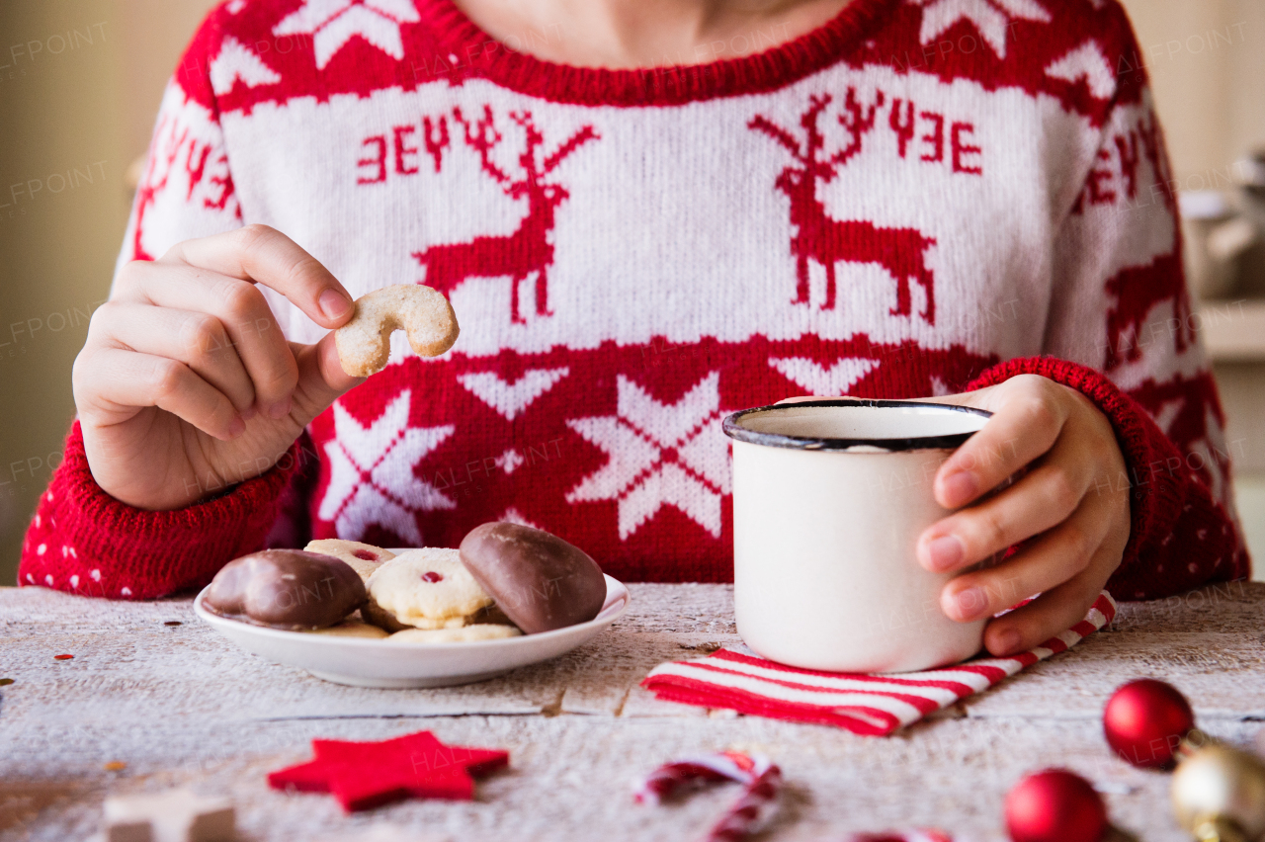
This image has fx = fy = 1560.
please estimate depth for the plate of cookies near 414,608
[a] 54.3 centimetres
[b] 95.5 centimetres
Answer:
[a]
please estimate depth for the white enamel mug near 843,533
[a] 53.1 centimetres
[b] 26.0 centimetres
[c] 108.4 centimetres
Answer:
[a]
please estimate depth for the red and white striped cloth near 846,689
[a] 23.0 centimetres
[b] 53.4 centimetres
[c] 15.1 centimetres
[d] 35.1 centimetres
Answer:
[b]
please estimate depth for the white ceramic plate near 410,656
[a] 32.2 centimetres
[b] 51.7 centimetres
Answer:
[b]
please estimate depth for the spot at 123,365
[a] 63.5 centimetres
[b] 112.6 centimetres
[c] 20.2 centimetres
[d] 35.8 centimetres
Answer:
[a]
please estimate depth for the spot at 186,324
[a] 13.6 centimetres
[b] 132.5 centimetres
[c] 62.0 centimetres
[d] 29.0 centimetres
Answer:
[c]
